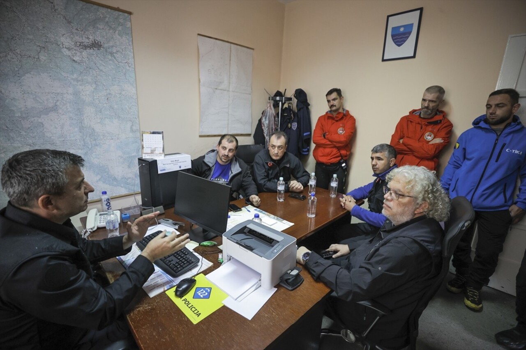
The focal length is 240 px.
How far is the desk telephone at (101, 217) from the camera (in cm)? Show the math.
Edges: (86, 218), (120, 221)
Real size across the line of sight: about 23.2 cm
Apparent size = sqrt((120 - 86)^2 + (221 - 218)^2) = 34 px
Depth = focal length * real size / apparent size = 240 * 23.2 / 34 = 163.8 cm
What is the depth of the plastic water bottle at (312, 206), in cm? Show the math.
Edges: (313, 191), (310, 217)
Real size across the line of sight: about 21.5 cm
Apparent size = sqrt((313 - 310)^2 + (217 - 191)^2) = 26 px
Depth = focal length * real size / apparent size = 240 * 21.5 / 26 = 198.5 cm
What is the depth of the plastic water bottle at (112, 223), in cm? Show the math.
Edges: (111, 209), (113, 237)
Real size across the line of sight: about 17.9 cm
Apparent size = sqrt((113 - 111)^2 + (237 - 209)^2) = 28 px
Depth = focal length * real size / apparent size = 240 * 17.9 / 28 = 153.4 cm
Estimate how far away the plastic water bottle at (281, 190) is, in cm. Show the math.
Edges: (281, 177), (281, 201)
Real size across the line of sight: about 23.5 cm
Apparent size = 201 - 177 = 24 px
Depth = focal length * real size / apparent size = 240 * 23.5 / 24 = 235.0 cm
